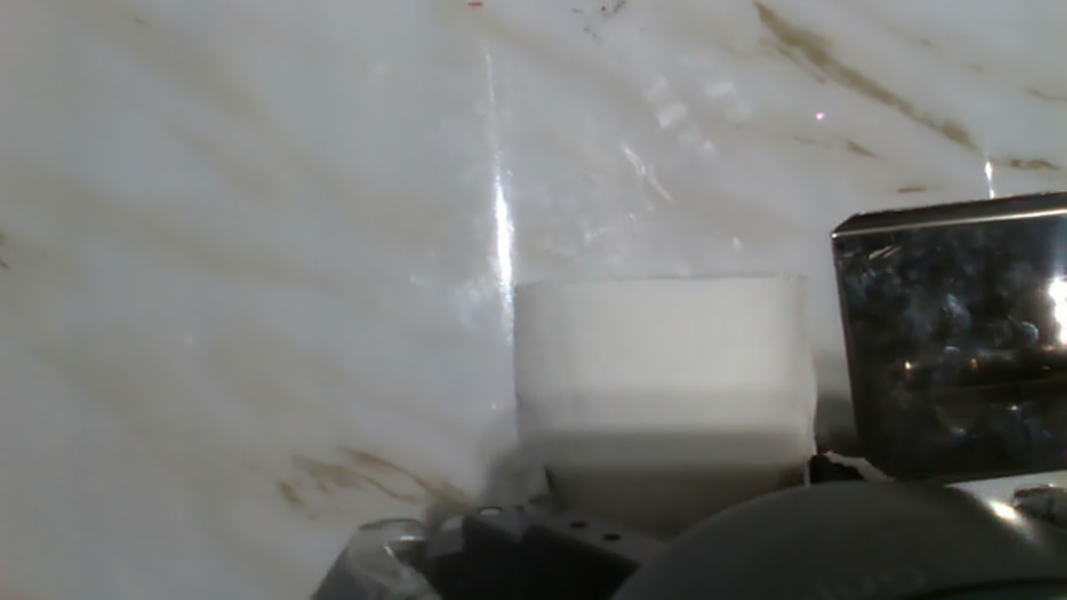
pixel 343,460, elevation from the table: 0.0 cm
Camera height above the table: 27.7 cm
